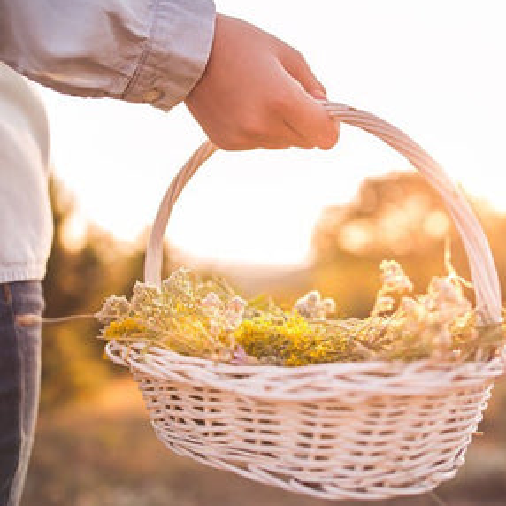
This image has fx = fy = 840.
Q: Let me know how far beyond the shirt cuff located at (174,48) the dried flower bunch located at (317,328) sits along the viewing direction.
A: 12 cm
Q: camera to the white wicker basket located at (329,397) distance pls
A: 58 cm
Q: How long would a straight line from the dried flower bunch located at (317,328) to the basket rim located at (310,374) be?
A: 14 cm
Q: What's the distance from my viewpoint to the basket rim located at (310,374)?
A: 59 cm
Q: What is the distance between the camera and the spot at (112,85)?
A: 61 cm
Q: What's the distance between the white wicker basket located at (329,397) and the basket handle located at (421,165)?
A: 22 cm
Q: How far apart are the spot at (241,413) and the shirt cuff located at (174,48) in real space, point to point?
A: 27 cm
